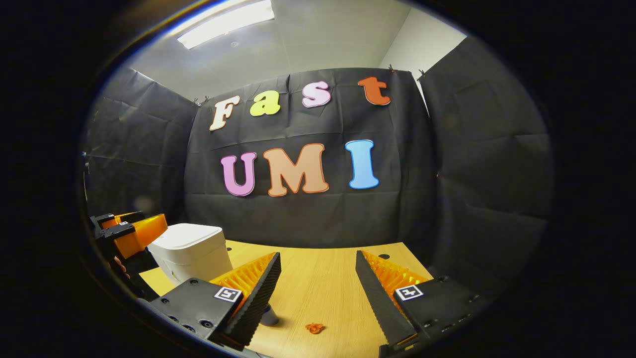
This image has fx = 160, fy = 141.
1. Range to point 193,200?
Estimated at 1.030 m.
2. What depth would a depth sensor at the camera report for point 332,196?
The camera is 0.862 m from point 332,196.
3. Depth-wise, point 288,278 or point 319,94: which comes first?
That's point 288,278.
4. From the camera's viewpoint, is point 207,155 closer in than point 342,306? True or false?
false
5. How much distance separates the camera from point 307,218?
Depth: 0.885 m.
6. Estimate the true distance between point 319,94 and point 288,278.
Approximately 1.165 m.
7. Kindly provide the distance between point 207,155 and point 342,306.
About 1.295 m.
